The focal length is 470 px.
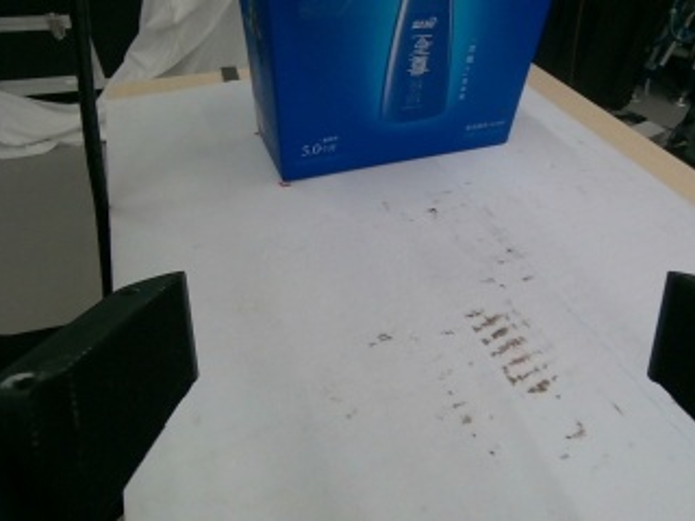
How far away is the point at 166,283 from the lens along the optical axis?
0.086m

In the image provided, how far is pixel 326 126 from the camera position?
414mm

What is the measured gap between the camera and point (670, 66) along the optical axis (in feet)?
6.414

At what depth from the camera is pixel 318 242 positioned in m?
0.383

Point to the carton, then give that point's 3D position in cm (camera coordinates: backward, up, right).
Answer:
(398,74), at (-40.0, 15.8, 4.4)

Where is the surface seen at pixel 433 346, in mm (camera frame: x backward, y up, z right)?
(-312, -57, 58)

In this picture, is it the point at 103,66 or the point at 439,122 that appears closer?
the point at 439,122

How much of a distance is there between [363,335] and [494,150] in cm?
27.6

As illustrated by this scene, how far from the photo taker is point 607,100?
1.931 m

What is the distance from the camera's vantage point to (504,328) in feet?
1.058

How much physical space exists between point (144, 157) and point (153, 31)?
3.988 ft

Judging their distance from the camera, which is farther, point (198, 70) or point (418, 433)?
point (198, 70)

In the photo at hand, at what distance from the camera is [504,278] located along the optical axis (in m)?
0.356

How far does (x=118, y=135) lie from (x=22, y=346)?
21.8 centimetres

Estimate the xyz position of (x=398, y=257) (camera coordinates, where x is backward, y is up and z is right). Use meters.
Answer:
(-0.371, 0.003, 0.041)

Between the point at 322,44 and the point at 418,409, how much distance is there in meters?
0.277

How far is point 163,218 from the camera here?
0.401 meters

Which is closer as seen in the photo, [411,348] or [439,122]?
[411,348]
